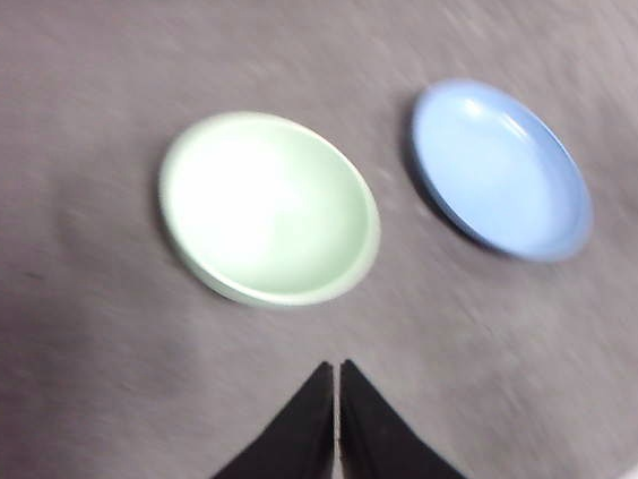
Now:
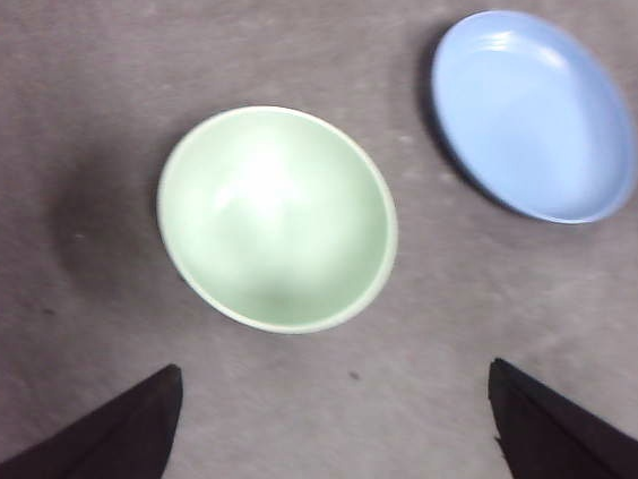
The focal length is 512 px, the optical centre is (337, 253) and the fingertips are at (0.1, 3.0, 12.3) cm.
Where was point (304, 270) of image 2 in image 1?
[289, 263]
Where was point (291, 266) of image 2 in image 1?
[277, 259]
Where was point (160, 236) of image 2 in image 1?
[159, 216]
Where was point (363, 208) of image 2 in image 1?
[350, 217]
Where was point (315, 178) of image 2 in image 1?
[309, 190]
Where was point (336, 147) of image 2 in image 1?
[333, 164]
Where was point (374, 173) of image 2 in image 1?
[364, 188]
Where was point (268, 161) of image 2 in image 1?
[269, 170]
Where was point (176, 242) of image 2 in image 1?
[176, 214]
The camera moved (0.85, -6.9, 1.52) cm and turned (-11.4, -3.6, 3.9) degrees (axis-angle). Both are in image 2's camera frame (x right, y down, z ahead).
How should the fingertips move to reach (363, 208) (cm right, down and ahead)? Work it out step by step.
In image 1: (350, 217)
Lens distortion: small
Corrected for the turn = (350, 217) rotated by (11.4, 3.6, -3.9) degrees = (377, 110)
Disparity in y = 110 - 208 = -98 px
Pixels from centre = 110 - 253 = -143 px
Depth = (focal length * move down - pixels from centre * move ahead) / disparity = (512 * (-6.9) - (-143) * 1.52) / (-98) = (-3532.8 - (-217.36)) / (-98) = -3315.44 / (-98) = 33.8 cm
Right of the camera = (x - centre x) * depth / focal length = (363 - 337) * 33.8 / 512 = 1.7 cm
Down from the camera = (y - centre y) * depth / focal length = (208 - 253) * 33.8 / 512 = -3.0 cm
From the fingertips = (right, down, depth) - fingertips = (1.7, -3.0, 33.8) - (0.1, 3.0, 12.3) = (1.6, -6.0, 21.5) cm
Between the fingers? no
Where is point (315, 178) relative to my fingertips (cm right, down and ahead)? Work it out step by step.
In image 1: (309, 190)
Lens distortion: small
Corrected for the turn = (309, 190) rotated by (11.4, 3.6, -3.9) degrees = (333, 84)
Disparity in y = 84 - 178 = -94 px
Pixels from centre = 84 - 253 = -169 px
Depth = (focal length * move down - pixels from centre * move ahead) / disparity = (512 * (-6.9) - (-169) * 1.52) / (-94) = (-3532.8 - (-256.88)) / (-94) = -3275.92 / (-94) = 34.9 cm
Right of the camera = (x - centre x) * depth / focal length = (315 - 337) * 34.9 / 512 = -1.5 cm
Down from the camera = (y - centre y) * depth / focal length = (178 - 253) * 34.9 / 512 = -5.1 cm
From the fingertips = (right, down, depth) - fingertips = (-1.5, -5.1, 34.9) - (0.1, 3.0, 12.3) = (-1.6, -8.1, 22.6) cm
Between the fingers? no
